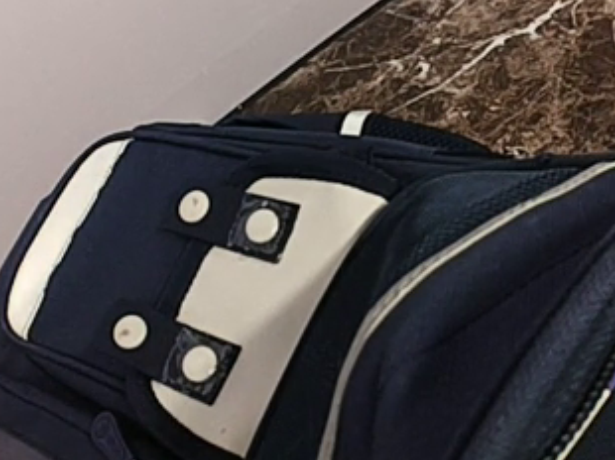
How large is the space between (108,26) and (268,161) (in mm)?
289

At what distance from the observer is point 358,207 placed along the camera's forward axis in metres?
0.249

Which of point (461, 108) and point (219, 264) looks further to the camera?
point (461, 108)

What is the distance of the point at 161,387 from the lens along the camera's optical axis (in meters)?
0.259

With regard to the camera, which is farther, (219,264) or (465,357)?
(219,264)

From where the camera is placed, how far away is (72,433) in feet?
0.888

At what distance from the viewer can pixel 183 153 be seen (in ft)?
1.013

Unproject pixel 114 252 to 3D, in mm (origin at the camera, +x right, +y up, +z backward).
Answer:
(-87, -11, -299)

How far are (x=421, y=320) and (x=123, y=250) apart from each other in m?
0.198

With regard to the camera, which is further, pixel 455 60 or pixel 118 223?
pixel 455 60

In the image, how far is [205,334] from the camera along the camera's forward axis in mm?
259

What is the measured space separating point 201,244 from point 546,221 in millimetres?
173

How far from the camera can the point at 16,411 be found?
0.934 ft

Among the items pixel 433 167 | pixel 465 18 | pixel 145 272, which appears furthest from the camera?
pixel 465 18

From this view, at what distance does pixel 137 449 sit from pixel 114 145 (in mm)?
152

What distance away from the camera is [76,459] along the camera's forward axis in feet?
0.867

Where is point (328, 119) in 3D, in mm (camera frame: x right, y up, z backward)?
(11, 57, -351)

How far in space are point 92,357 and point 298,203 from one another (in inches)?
4.38

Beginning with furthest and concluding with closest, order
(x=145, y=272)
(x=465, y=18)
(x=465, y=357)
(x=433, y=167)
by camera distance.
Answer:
(x=465, y=18) > (x=145, y=272) > (x=433, y=167) > (x=465, y=357)

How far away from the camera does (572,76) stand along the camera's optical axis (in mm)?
483

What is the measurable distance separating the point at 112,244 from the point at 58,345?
5.2cm

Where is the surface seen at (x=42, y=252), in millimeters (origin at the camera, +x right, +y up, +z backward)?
(-131, -12, -320)

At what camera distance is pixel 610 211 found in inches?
4.96
